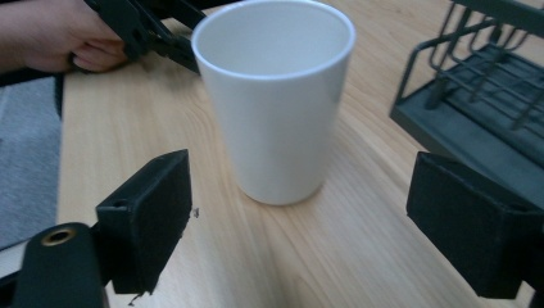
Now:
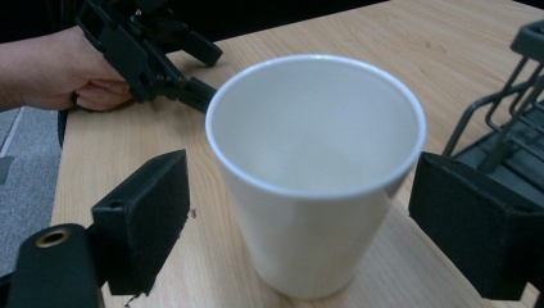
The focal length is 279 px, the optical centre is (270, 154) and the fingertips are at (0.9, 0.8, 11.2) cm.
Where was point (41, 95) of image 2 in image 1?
[40, 55]
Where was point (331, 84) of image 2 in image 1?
[290, 21]
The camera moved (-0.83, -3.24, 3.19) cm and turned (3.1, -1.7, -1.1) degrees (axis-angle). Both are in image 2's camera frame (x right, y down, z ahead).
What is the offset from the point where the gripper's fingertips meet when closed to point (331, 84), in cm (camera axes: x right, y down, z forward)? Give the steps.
Match in image 1: (290, 21)
Lens distortion: small
With the camera's turn undone = (290, 21) rotated by (-3.1, 1.7, 1.1) degrees = (300, 39)
Shift in y = 39 - 84 = -45 px
Pixels from centre = 39 - 154 = -115 px
Depth = (focal length * move down - pixels from centre * move ahead) / shift = (279 * (-3.24) - (-115) * 3.19) / (-45) = (-903.96 - (-366.85)) / (-45) = -537.11 / (-45) = 11.9 cm
Right of the camera = (x - centre x) * depth / focal length = (331 - 270) * 11.9 / 279 = 2.6 cm
Down from the camera = (y - centre y) * depth / focal length = (84 - 154) * 11.9 / 279 = -3.0 cm
From the fingertips = (right, down, depth) - fingertips = (2.6, -3.0, 11.9) - (0.9, 0.8, 11.2) = (1.7, -3.8, 0.7) cm
If I closed now, would that point be between the fingertips? no
